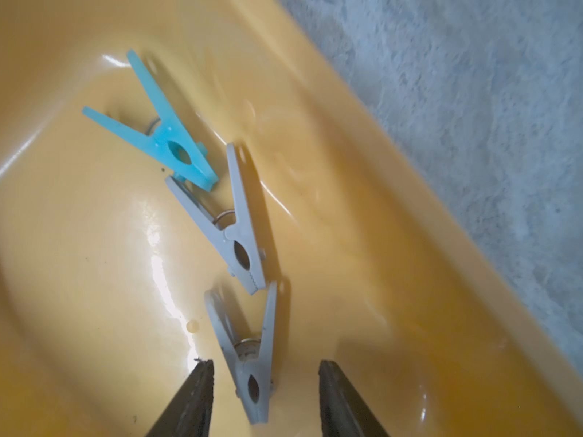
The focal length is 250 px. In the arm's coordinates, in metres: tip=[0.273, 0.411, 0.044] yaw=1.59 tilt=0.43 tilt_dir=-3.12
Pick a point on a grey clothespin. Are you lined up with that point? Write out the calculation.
Grey clothespin: at (252, 375)
Where the gripper would land: (267, 352)
Error right in the picture ≈ -0.007 m
Error up in the picture ≈ -0.010 m
Picture right, in the arm's axes = (cos(yaw), sin(yaw)) = (cos(1.59), sin(1.59)) = (-0.019, 1.000)
Picture up, in the arm's axes = (-sin(yaw), cos(yaw)) = (-1.000, -0.019)
Move = error right × picture right + error up × picture up = -0.007 × (-0.019, 1.000) + (-0.010) × (-1.000, -0.019) = (0.010, -0.007) m
Target = tip + move = (0.273, 0.411) + (0.010, -0.007) = (0.283, 0.404) m
Distance to move = √(0.010² + (-0.007)²) = 0.012 m
Lined up (within 0.02 m)? 0.012 < 0.02, so yes
